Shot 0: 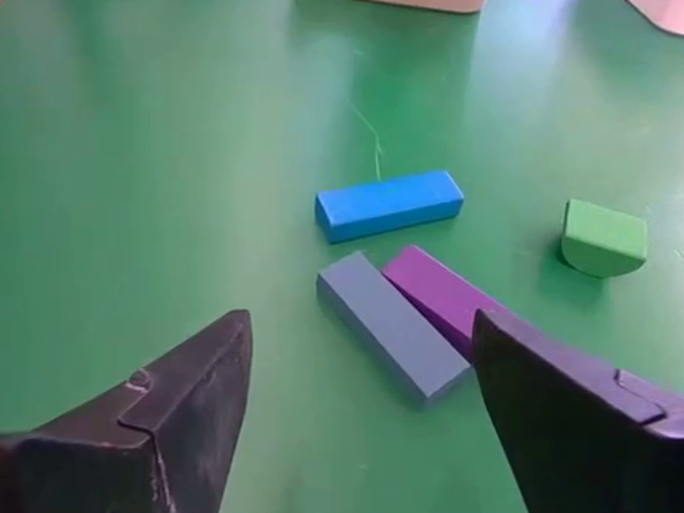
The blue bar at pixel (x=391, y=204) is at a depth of twenty-five centimetres.
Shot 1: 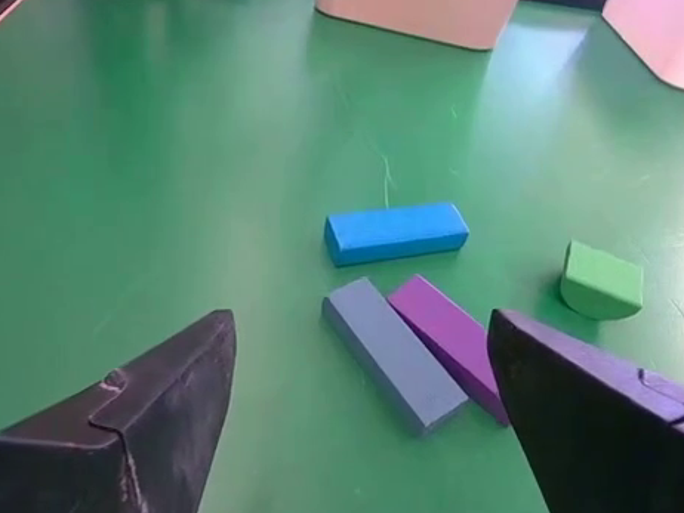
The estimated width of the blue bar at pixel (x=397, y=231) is three centimetres.
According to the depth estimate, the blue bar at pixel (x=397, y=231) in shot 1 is twenty-six centimetres from the camera.
